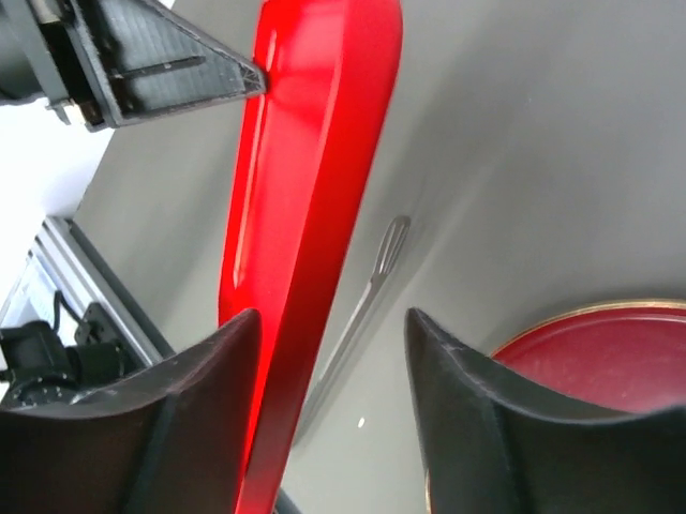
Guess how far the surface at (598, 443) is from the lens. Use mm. 45
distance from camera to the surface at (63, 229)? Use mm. 684
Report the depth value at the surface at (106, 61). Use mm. 209
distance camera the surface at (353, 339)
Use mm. 399
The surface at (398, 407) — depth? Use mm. 373
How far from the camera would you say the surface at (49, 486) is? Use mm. 46
